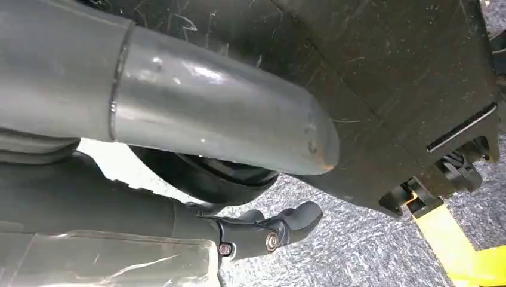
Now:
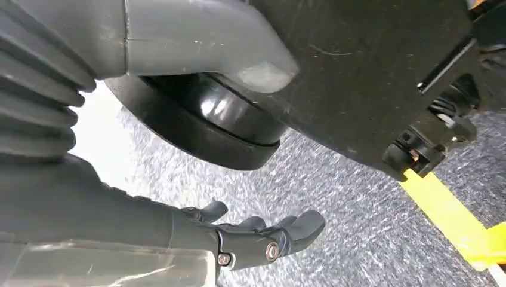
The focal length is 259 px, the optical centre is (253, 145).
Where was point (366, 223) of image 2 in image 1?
[358, 226]
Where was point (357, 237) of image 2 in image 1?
[347, 237]
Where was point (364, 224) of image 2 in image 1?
[356, 226]
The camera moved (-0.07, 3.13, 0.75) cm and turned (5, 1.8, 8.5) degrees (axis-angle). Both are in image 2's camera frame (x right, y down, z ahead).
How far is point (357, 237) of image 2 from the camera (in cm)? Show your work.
In image 1: (347, 237)
Lens distortion: small
Without the rotation = (347, 237) rotated by (-5, -1.8, -8.5) degrees = (355, 247)
Disparity in y = 247 - 237 = 10 px
Pixels from centre = 247 - 145 = 102 px
Depth = (focal length * move down - pixels from centre * move ahead) / disparity = (259 * 3.13 - 102 * 0.75) / 10 = (810.67 - 76.5) / 10 = 734.17 / 10 = 73.4 cm
